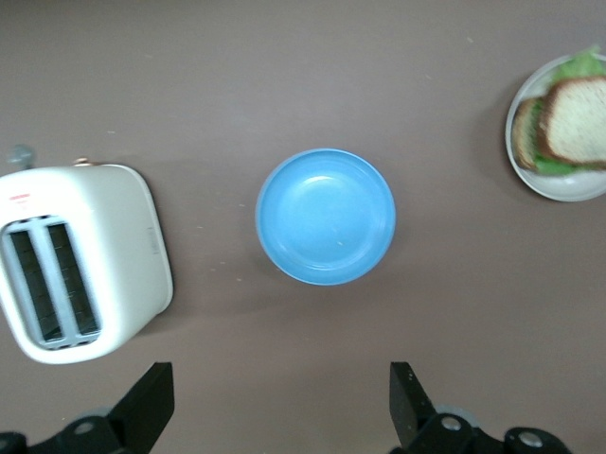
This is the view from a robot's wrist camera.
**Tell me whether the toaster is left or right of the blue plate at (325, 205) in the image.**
Left.

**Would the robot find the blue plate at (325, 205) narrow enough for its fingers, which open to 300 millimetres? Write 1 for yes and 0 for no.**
1

